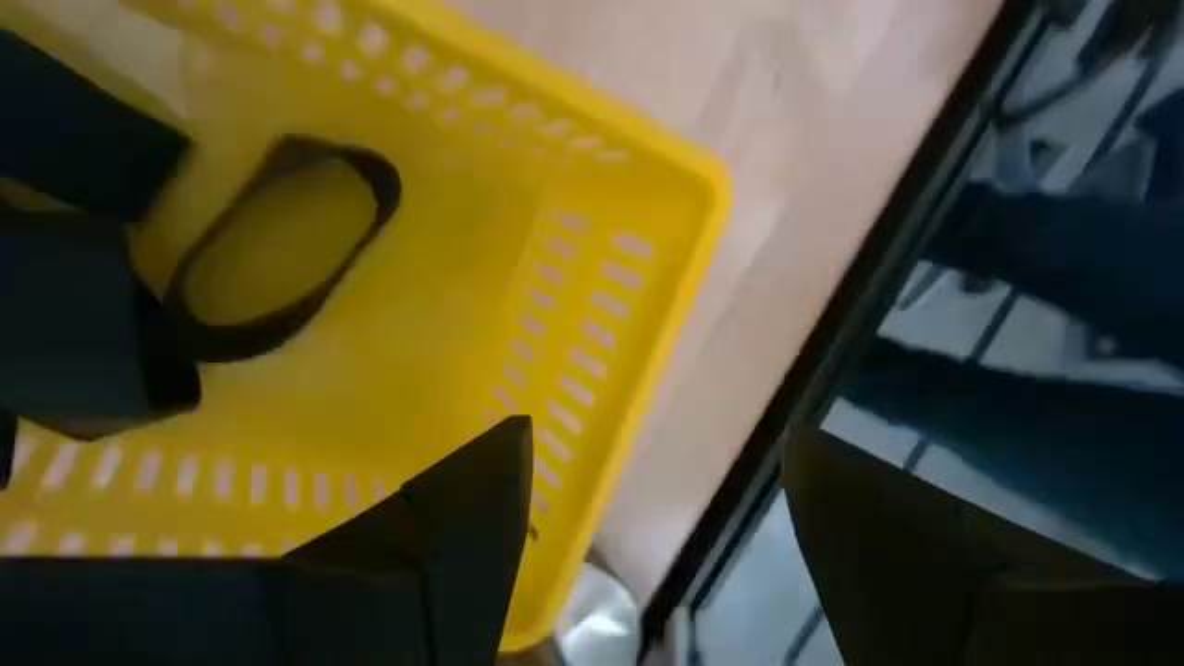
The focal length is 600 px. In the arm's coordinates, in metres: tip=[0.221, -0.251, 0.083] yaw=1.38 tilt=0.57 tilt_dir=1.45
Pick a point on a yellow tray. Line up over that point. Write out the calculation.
Yellow tray: at (507, 308)
Spot straight below the gripper: (475, 329)
Error right in the image: about 0.011 m
Error up in the image: about 0.005 m
Image right, in the arm's axes = (cos(yaw), sin(yaw)) = (cos(1.38), sin(1.38)) = (0.190, 0.982)
Image up, in the arm's axes = (-sin(yaw), cos(yaw)) = (-0.982, 0.190)
Move = error right * image right + error up * image up = 0.011 * (0.190, 0.982) + 0.005 * (-0.982, 0.190) = (-0.003, 0.012) m
Goal = tip + move = (0.221, -0.251) + (-0.003, 0.012) = (0.218, -0.239) m
Distance to move = sqrt((-0.003)^2 + 0.012^2) = 0.012 m
Lined up to begin with (within 0.02 m)? 0.012 < 0.02, so yes
